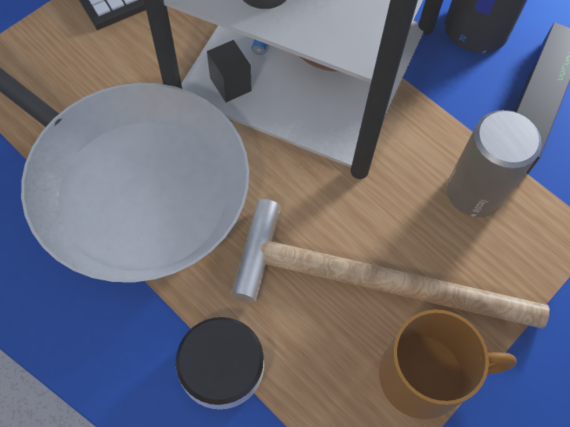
> What's the z-distance of the can located at 220,363 from the camera in centimeters? Answer in a sentence.
It's about 65 cm away.
> Quick one: depth of the box located at 549,79 in centimeters? Answer in a sentence.
Its depth is about 80 cm.
> Checking: how far is the pan located at 128,177 from my camera right now in centimeters? Tell me briefly.
Roughly 77 cm.
> distance from the pan located at 128,177 to the block located at 229,71 in centimeters? Tell me briefly.
Somewhere around 17 cm.
